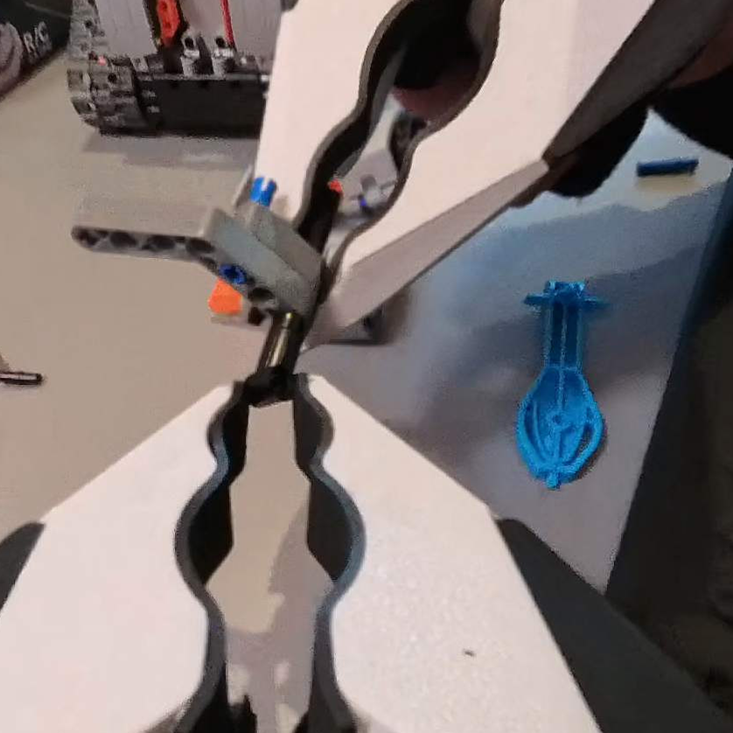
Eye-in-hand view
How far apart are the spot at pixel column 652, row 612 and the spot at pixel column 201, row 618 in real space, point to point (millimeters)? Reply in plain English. The spot at pixel column 201, row 618 lies at a distance from the spot at pixel column 652, row 612 of about 146mm.
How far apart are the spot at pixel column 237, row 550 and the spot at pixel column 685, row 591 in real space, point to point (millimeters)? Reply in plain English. The spot at pixel column 685, row 591 lies at a distance from the spot at pixel column 237, row 550 of about 126mm.
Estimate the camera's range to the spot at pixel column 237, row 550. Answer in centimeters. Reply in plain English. From the viewpoint of this photo, the spot at pixel column 237, row 550 is 21.6cm away.
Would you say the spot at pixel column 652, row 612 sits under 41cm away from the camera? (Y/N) Y.
